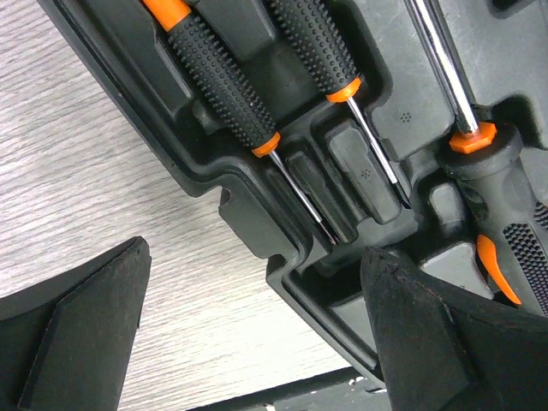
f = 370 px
Input: If the image were cropped to keep only x >= width / 2, would the part of the tool case seen at (508, 32) be cut out?
Output: no
Input: Suppose the image is mirrored so that its top and bottom trade places. Is the tool case seen at (508, 32) then on the left or right side?
Output: right
